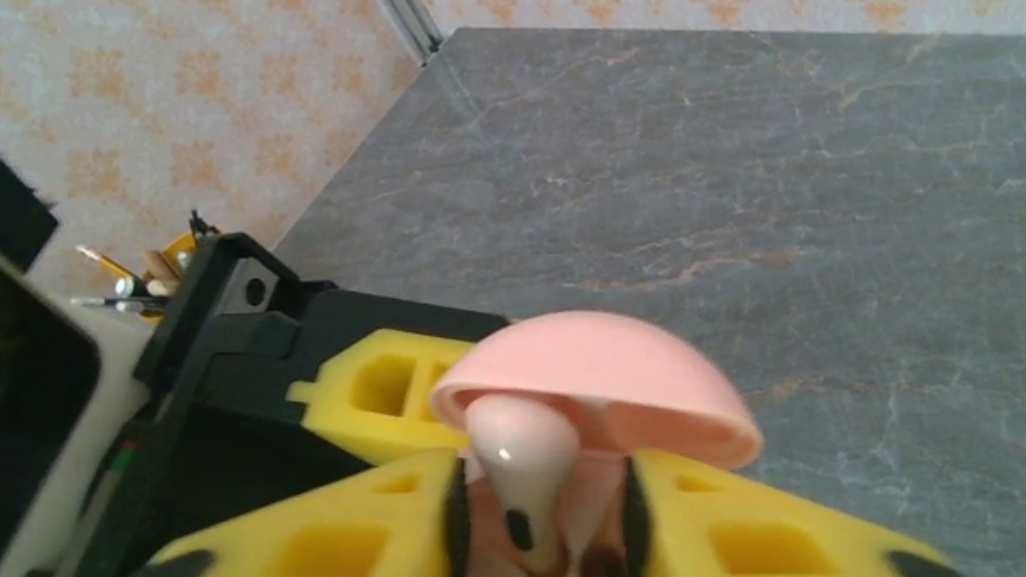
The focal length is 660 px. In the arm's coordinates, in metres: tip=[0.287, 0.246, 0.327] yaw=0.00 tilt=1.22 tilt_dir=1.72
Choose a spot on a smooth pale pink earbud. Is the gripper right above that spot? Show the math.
Smooth pale pink earbud: pixel (527, 444)
Spot straight below the gripper: (549, 480)
Error right in the image ≈ 0.000 m
Error up in the image ≈ 0.002 m
Image right, in the arm's axes = (cos(yaw), sin(yaw)) = (cos(0.00), sin(0.00)) = (1.000, 0.000)
Image up, in the arm's axes = (-sin(yaw), cos(yaw)) = (0.000, 1.000)
Move = error right · image right + error up · image up = 0.000 · (1.000, 0.000) + 0.002 · (0.000, 1.000) = (0.000, 0.002) m
Target = tip + move = (0.287, 0.246) + (0.000, 0.002) = (0.287, 0.248) m
Distance to move = √(0.000² + 0.002²) = 0.002 m
Lined up (within 0.02 m)? 0.002 < 0.02, so yes
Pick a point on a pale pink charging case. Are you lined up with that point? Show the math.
Pale pink charging case: pixel (631, 385)
Spot straight below the gripper: (549, 480)
Error right in the image ≈ 0.016 m
Error up in the image ≈ 0.007 m
Image right, in the arm's axes = (cos(yaw), sin(yaw)) = (cos(0.00), sin(0.00)) = (1.000, 0.000)
Image up, in the arm's axes = (-sin(yaw), cos(yaw)) = (0.000, 1.000)
Move = error right · image right + error up · image up = 0.016 · (1.000, 0.000) + 0.007 · (0.000, 1.000) = (0.016, 0.007) m
Target = tip + move = (0.287, 0.246) + (0.016, 0.007) = (0.303, 0.253) m
Distance to move = √(0.016² + 0.007²) = 0.017 m
Lined up (within 0.02 m)? 0.017 < 0.02, so yes
